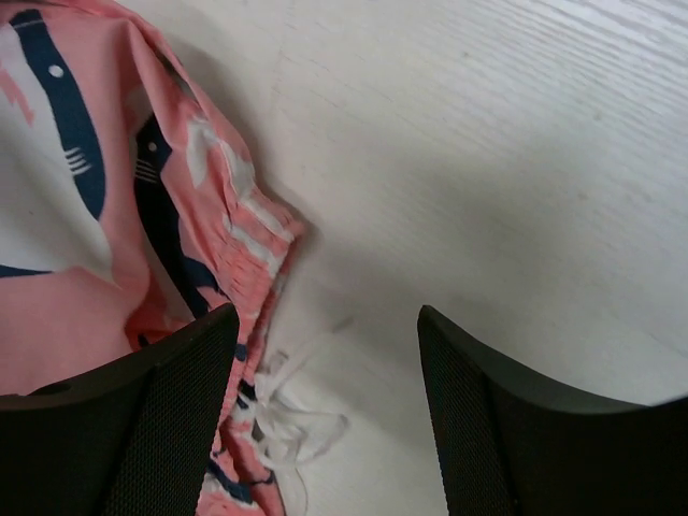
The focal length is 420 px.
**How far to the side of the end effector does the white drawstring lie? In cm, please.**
Left by 2.1 cm

